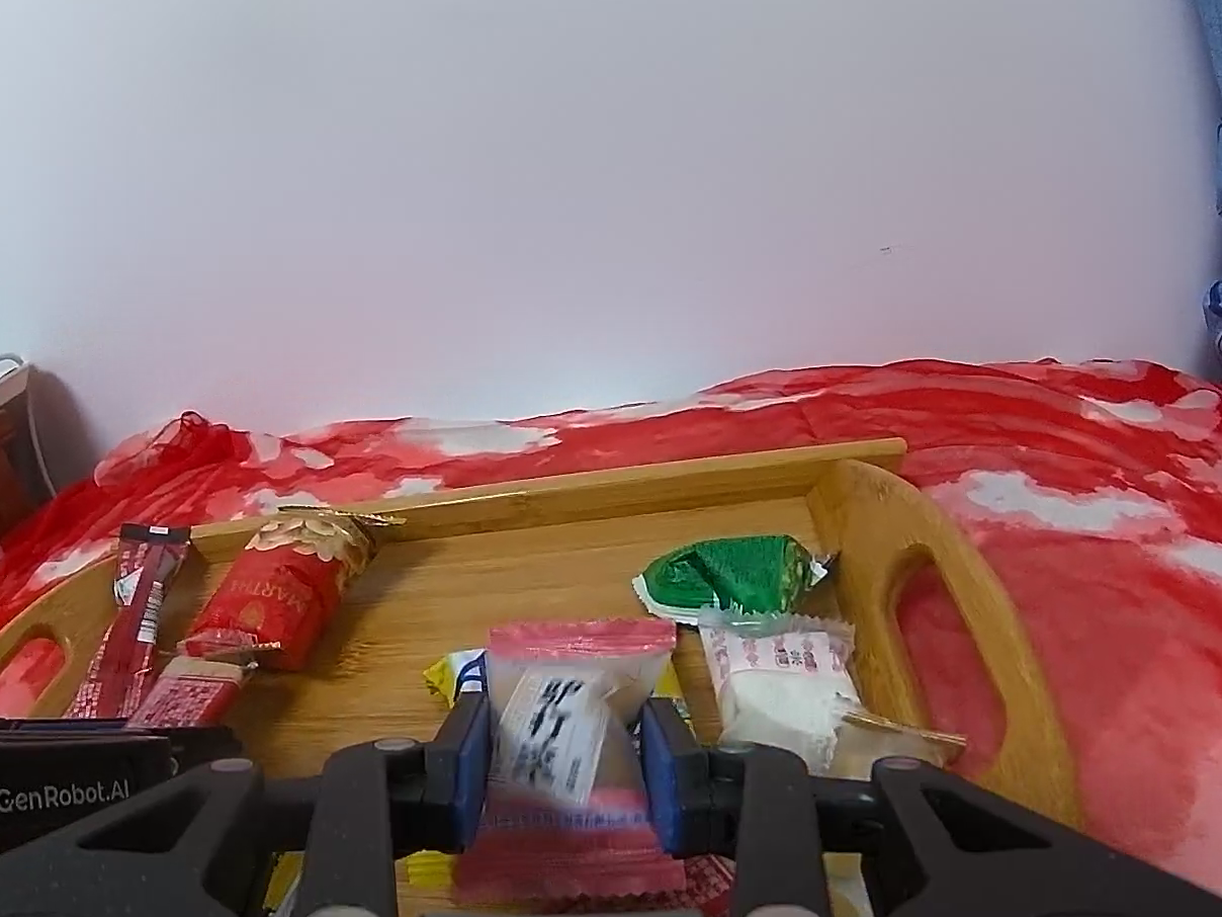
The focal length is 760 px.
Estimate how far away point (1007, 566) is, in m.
0.239
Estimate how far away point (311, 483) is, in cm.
44.5
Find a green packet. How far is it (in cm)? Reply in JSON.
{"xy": [746, 574], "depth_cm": 21.5}
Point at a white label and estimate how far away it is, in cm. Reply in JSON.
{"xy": [554, 721], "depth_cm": 13.6}
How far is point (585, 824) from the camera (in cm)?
12.3
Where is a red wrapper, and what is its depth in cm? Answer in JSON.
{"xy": [279, 592], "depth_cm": 24.4}
